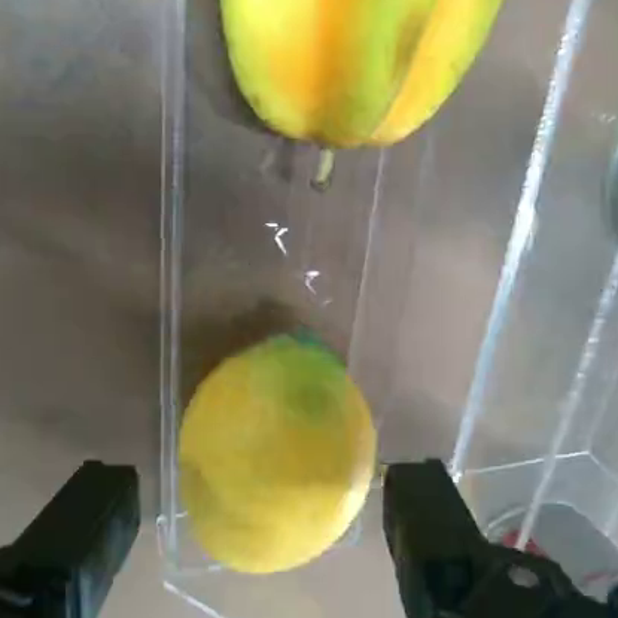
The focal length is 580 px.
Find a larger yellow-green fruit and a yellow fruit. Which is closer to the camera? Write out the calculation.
Larger yellow-green fruit: at (365, 18), depth: about 11.8 cm
Yellow fruit: at (276, 453), depth: about 15.8 cm
Depths: 11.8 < 15.8
Answer: larger yellow-green fruit
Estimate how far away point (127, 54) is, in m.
0.161
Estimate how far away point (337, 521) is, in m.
0.174
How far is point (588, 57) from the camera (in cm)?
20.7
